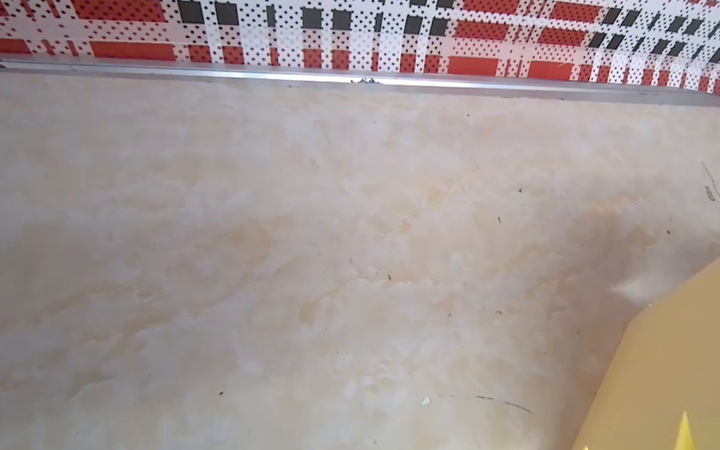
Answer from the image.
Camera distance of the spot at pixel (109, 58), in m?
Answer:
0.512 m
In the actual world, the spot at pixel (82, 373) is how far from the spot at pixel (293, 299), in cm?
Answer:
13.6 cm
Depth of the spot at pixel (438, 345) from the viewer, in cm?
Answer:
35.6 cm
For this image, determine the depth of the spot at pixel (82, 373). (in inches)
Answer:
13.1 in
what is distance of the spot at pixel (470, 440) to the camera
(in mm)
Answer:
316 mm
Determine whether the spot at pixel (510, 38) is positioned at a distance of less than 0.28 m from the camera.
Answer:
no
